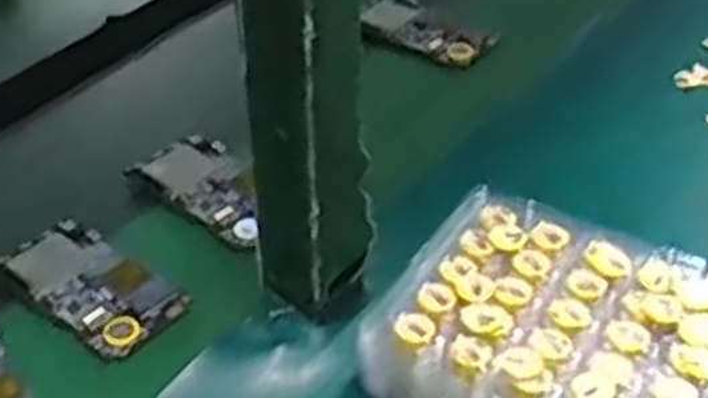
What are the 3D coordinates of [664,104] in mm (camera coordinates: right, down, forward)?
(220, -67, 741)

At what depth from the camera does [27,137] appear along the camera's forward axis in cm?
90.6

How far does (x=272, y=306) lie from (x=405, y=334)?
0.310ft

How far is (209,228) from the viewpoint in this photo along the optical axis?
0.671 metres

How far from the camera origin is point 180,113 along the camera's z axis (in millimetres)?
894

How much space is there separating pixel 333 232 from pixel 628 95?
281mm

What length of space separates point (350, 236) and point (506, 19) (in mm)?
985

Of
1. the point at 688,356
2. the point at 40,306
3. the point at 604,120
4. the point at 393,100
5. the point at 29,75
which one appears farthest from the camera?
the point at 29,75

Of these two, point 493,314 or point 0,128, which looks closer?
point 493,314

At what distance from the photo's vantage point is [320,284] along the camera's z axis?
555 millimetres

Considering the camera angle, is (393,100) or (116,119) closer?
(393,100)

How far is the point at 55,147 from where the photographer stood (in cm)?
90.5

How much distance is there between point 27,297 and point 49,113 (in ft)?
1.072

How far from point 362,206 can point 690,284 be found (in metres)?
0.176

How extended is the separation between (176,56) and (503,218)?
0.400 metres

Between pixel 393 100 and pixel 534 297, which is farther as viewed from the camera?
pixel 393 100

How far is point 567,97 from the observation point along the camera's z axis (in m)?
0.709

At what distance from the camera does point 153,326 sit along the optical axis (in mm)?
598

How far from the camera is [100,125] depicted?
907mm

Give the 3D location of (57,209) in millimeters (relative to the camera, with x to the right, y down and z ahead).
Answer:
(-263, 9, 910)

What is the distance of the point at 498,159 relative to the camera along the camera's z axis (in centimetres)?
72.6

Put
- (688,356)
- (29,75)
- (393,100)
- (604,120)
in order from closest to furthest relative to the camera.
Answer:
(688,356) → (604,120) → (393,100) → (29,75)

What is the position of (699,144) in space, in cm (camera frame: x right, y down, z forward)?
(24.1, -3.8, 73.0)
